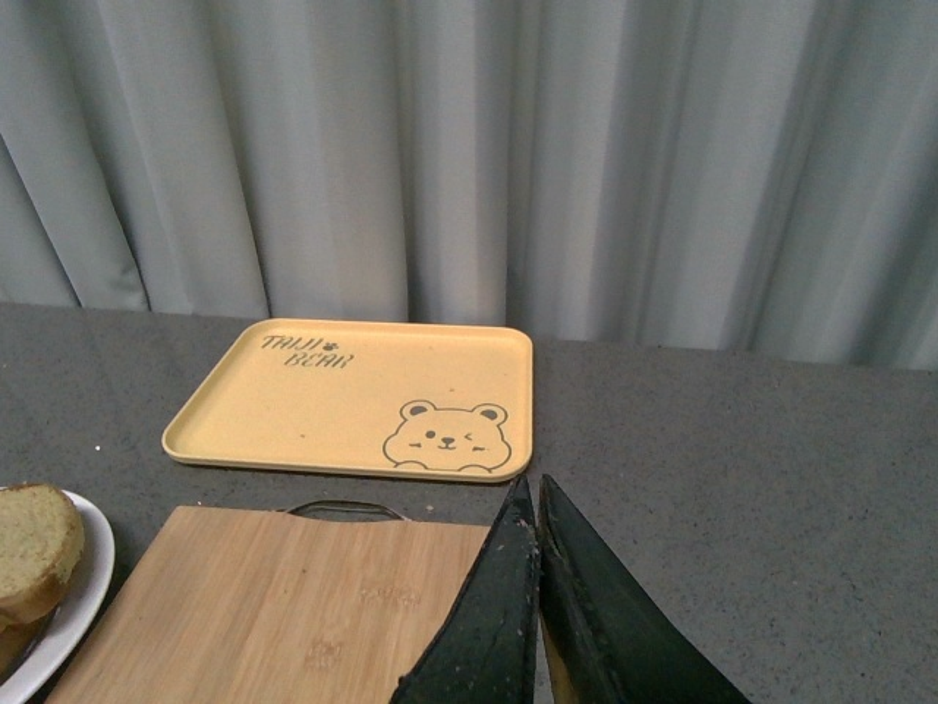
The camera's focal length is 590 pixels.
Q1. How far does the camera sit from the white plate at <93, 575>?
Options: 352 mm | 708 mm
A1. 352 mm

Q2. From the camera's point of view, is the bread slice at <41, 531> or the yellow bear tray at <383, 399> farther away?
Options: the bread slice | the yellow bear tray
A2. the yellow bear tray

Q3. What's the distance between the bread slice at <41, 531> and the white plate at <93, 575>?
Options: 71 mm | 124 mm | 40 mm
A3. 40 mm

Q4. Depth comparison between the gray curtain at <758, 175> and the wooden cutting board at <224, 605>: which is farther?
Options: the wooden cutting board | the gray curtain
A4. the gray curtain

